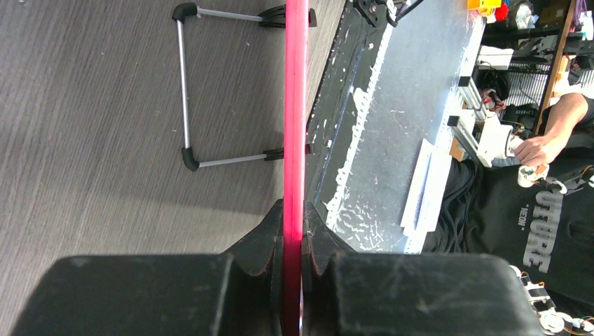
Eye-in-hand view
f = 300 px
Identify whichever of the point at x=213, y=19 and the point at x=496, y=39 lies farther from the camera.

The point at x=496, y=39

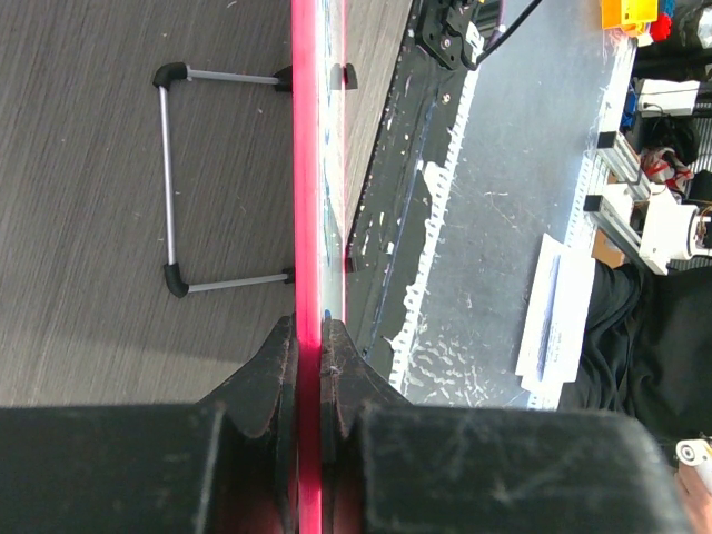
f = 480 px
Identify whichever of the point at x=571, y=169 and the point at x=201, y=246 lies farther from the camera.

The point at x=571, y=169

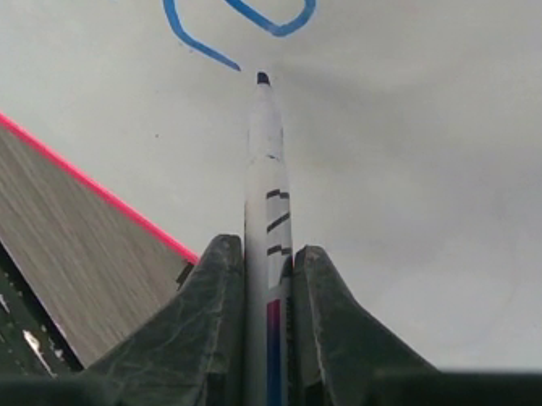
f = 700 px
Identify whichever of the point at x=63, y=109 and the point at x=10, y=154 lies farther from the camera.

The point at x=10, y=154

